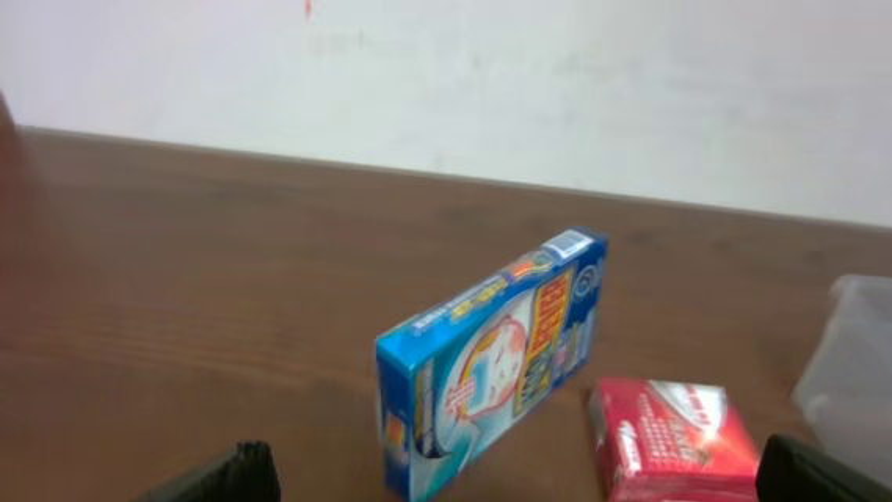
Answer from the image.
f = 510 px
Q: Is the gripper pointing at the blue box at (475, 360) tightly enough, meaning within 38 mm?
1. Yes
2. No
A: 2
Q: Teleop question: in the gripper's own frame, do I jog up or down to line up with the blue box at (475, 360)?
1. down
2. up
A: 1
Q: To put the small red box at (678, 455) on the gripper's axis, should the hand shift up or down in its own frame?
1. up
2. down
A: 2
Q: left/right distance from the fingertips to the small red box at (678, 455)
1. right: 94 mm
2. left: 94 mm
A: 1
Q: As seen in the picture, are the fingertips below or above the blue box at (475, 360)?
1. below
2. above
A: 1
